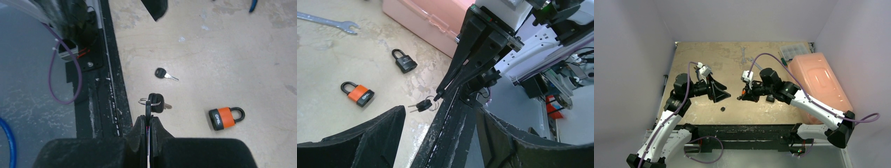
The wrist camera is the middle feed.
Along the approach vector, what's the offset from the TCP to the black padlock at pixel (404, 63)? No need to be exact. Tell me briefly. Answer: Approximately 29 cm.
How far ahead of the fingertips, along the approach axis, is the orange padlock at pixel (358, 94)? No need to be exact. Tell me briefly. Answer: About 15 cm.
